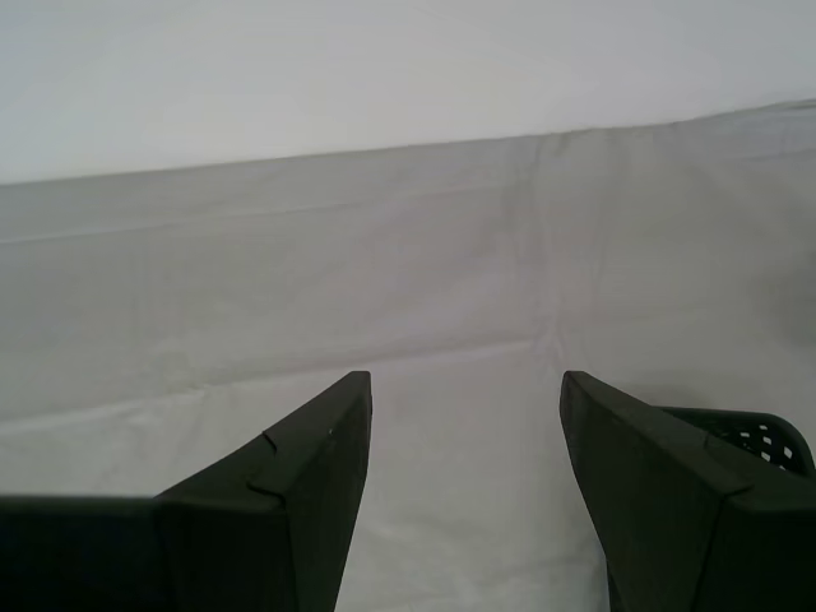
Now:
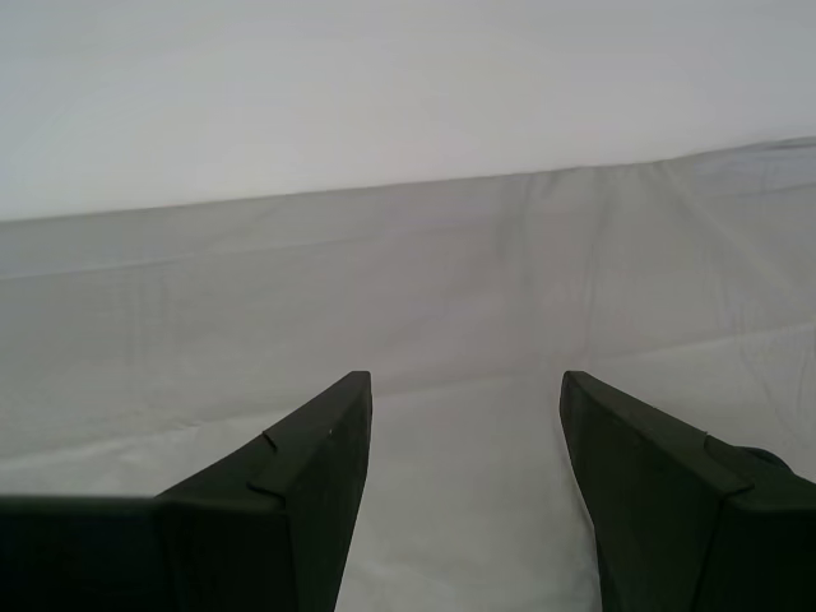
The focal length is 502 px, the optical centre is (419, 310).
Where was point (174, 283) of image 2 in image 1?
[177, 248]
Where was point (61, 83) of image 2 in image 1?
[56, 37]
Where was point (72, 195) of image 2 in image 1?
[72, 158]
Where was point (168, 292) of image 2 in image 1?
[173, 257]
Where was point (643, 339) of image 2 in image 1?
[652, 305]
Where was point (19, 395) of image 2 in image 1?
[27, 359]
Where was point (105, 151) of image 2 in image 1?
[104, 111]
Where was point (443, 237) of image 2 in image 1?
[450, 201]
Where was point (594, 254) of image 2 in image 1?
[605, 218]
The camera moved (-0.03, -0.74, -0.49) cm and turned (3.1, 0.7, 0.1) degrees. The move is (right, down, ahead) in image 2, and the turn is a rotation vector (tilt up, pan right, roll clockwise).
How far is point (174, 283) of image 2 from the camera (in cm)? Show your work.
In image 1: (177, 248)
Lens distortion: small
With the camera's turn undone = (177, 248) rotated by (-3.1, -0.7, -0.1) degrees = (171, 276)
Parallax in y = 276 - 283 = -7 px, too small to triangulate
Estimated depth: about 45.4 cm
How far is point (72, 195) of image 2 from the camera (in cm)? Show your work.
In image 1: (72, 158)
Lens distortion: small
With the camera's turn undone = (72, 158) rotated by (-3.1, -0.7, -0.1) degrees = (68, 187)
Parallax in y = 187 - 195 = -8 px, too small to triangulate
Estimated depth: about 44.8 cm
